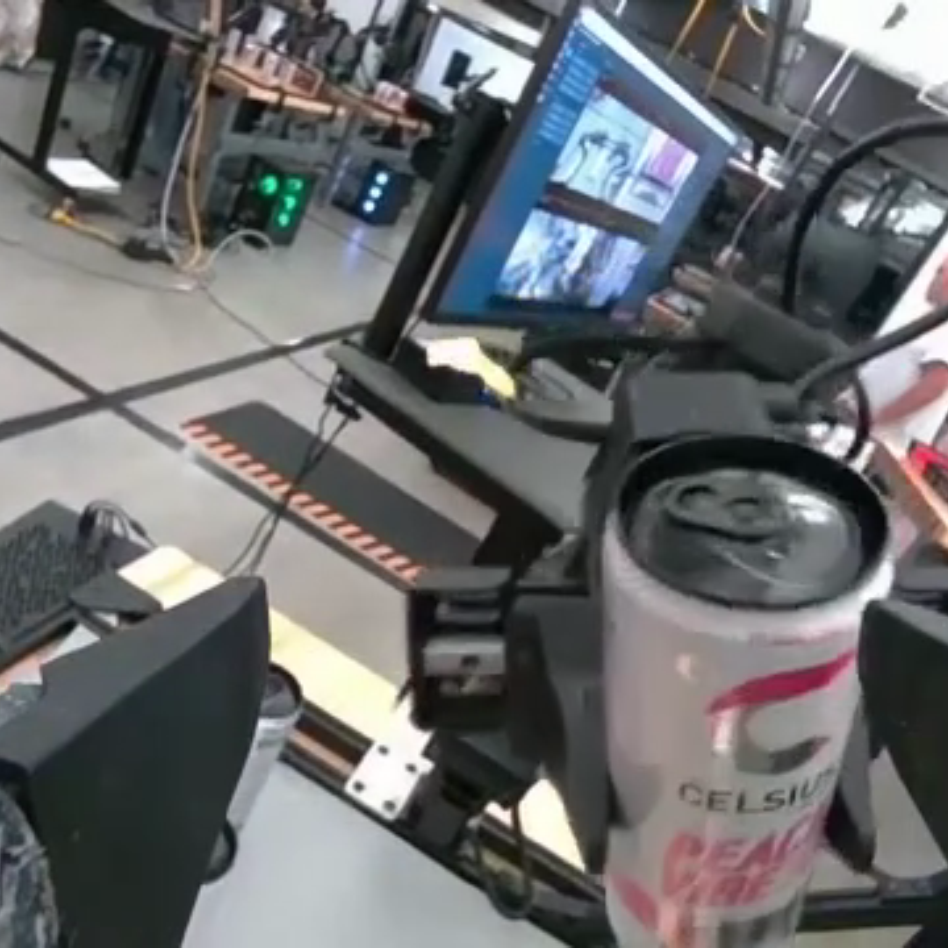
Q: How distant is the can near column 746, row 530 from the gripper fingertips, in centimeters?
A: Something like 8.6 cm.
